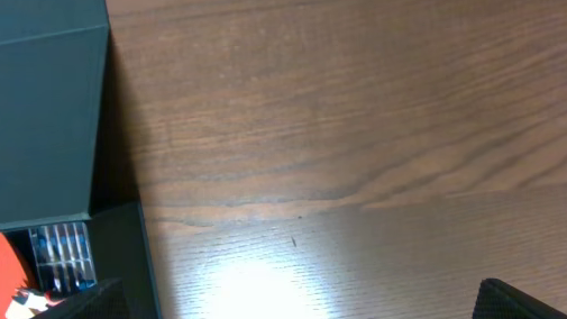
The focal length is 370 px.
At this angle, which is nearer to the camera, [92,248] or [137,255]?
[92,248]

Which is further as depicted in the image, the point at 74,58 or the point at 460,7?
the point at 74,58

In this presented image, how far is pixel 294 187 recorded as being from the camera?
13.51 inches

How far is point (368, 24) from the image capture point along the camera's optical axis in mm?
327

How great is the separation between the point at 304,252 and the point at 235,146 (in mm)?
120

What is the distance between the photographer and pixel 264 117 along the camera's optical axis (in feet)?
1.122

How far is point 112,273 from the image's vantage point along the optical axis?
30.2cm

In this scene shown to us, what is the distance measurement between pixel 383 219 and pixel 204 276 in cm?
18.3

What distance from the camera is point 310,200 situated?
1.123 feet

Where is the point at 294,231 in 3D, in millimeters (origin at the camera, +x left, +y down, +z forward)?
(-11, 69, 346)

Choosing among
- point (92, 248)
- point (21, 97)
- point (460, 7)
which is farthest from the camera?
point (21, 97)

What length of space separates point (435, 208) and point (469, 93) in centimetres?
10.8

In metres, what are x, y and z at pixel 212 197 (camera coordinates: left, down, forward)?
(0.067, 0.036, 0.352)

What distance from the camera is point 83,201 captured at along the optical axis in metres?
0.281

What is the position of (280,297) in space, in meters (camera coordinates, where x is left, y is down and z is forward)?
(0.003, 0.135, 0.351)

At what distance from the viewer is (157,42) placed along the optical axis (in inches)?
13.67

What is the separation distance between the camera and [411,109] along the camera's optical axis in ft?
1.074

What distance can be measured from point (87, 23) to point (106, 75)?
0.165 ft

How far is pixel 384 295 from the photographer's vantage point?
13.40 inches

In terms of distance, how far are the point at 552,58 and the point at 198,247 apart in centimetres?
36.8

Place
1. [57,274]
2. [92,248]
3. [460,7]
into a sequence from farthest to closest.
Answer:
[57,274] → [460,7] → [92,248]

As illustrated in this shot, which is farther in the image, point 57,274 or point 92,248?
point 57,274

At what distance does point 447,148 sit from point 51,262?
397mm
